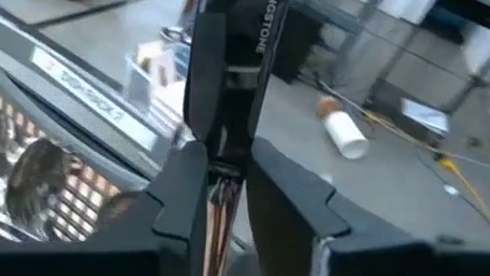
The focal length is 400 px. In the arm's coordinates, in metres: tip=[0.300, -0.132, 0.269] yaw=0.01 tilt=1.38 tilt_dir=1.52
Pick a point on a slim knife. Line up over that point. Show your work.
Slim knife: pixel (238, 21)
Where the gripper would land: (225, 162)
Error right in the picture ≈ -0.009 m (measured in the arm's xy plane; from this camera angle, the point appears right of the landing spot)
Error up in the picture ≈ 0.007 m
Picture right, in the arm's axes = (cos(yaw), sin(yaw)) = (cos(0.01), sin(0.01)) = (1.000, 0.010)
Picture up, in the arm's axes = (-sin(yaw), cos(yaw)) = (-0.010, 1.000)
Move = error right × picture right + error up × picture up = -0.009 × (1.000, 0.010) + 0.007 × (-0.010, 1.000) = (-0.009, 0.007) m
New position = tip + move = (0.300, -0.132) + (-0.009, 0.007) = (0.291, -0.125) m
Distance to move = √((-0.009)² + 0.007²) = 0.011 m
Lined up before the move (within 0.02 m)? 0.011 < 0.02, so yes
